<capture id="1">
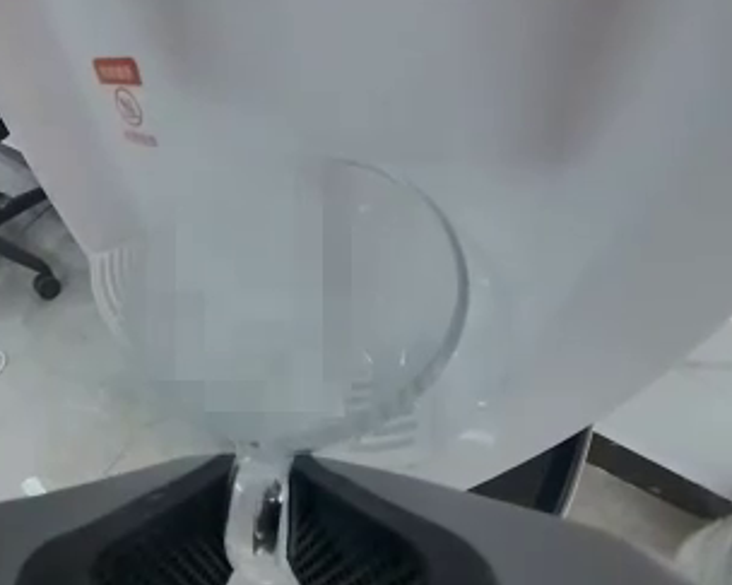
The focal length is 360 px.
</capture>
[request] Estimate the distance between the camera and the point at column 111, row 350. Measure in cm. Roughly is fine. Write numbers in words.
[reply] Sixty-five centimetres
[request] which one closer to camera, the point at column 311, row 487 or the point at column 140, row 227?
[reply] The point at column 311, row 487
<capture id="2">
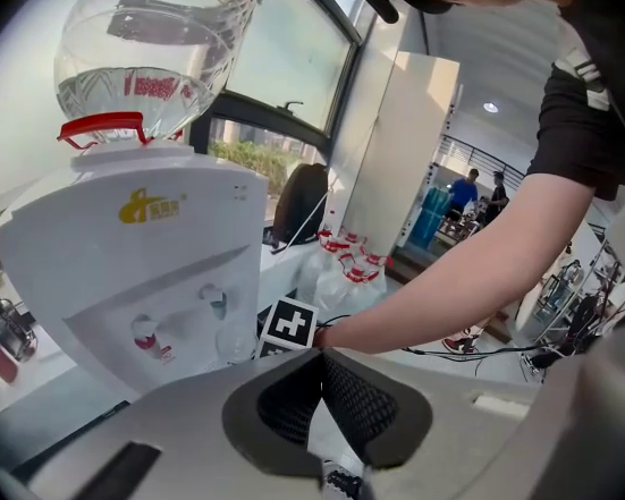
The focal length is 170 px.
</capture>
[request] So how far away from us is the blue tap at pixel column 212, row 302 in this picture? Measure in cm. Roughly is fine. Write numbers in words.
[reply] Twenty-two centimetres
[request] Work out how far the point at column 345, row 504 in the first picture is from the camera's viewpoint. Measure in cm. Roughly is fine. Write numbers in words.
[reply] Eight centimetres
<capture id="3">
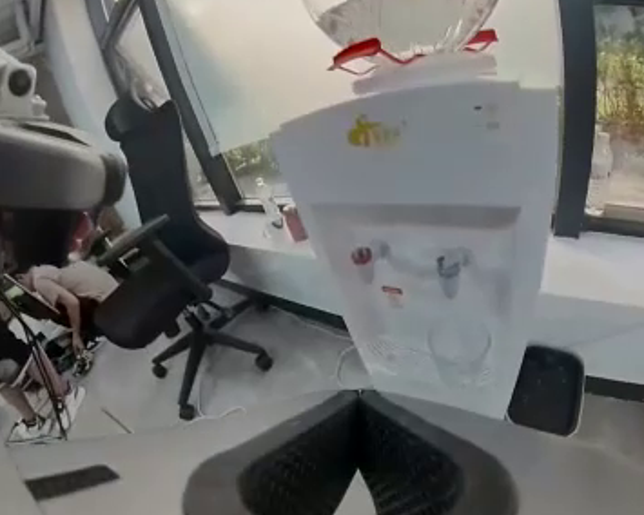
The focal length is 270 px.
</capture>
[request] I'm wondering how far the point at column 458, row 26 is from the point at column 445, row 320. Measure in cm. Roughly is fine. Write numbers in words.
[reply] Thirty-seven centimetres
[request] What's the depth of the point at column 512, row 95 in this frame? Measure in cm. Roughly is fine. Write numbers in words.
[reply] Fifteen centimetres
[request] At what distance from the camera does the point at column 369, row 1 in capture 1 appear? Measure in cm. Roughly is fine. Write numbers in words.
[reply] Six centimetres
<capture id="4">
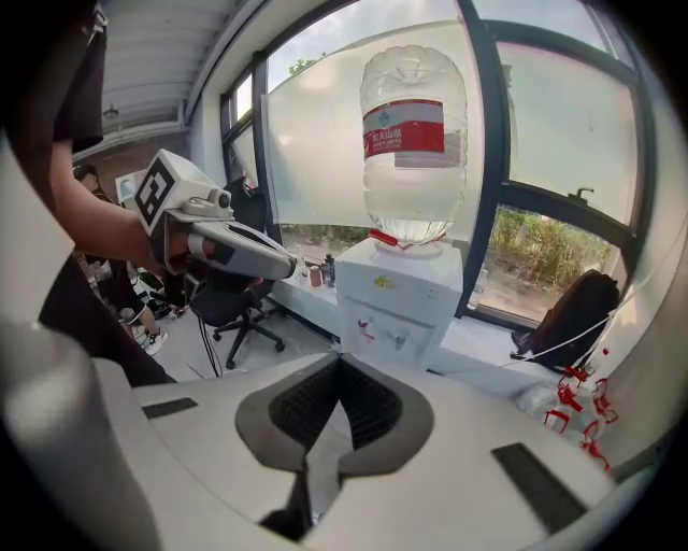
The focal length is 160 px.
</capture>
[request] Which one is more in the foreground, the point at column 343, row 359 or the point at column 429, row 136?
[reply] The point at column 343, row 359
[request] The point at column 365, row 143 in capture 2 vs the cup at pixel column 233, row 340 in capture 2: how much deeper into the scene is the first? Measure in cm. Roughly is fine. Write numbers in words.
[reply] Seventy-one centimetres
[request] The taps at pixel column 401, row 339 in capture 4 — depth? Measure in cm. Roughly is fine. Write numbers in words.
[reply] Thirty-eight centimetres
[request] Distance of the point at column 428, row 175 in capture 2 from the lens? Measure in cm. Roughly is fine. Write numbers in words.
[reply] Ninety-four centimetres
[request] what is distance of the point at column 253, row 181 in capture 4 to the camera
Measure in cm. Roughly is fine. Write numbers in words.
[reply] One hundred fifty-nine centimetres
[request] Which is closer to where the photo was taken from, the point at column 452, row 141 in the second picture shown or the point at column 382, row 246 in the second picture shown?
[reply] The point at column 382, row 246 in the second picture shown
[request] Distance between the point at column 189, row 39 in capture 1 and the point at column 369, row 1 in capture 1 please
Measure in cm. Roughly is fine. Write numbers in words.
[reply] Six centimetres
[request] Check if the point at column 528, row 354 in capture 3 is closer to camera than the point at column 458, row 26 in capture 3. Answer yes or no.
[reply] No
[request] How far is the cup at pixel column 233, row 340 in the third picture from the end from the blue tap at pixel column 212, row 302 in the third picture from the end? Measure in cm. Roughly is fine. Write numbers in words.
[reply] Nineteen centimetres
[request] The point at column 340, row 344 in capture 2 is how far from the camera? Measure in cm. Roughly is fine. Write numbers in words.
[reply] Twenty-one centimetres
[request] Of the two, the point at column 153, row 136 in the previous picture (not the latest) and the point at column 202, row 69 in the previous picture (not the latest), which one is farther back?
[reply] The point at column 202, row 69 in the previous picture (not the latest)
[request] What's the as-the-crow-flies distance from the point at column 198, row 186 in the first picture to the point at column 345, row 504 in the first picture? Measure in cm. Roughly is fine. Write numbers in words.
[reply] Thirteen centimetres
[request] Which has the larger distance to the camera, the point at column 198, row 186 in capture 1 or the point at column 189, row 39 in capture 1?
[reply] The point at column 198, row 186 in capture 1
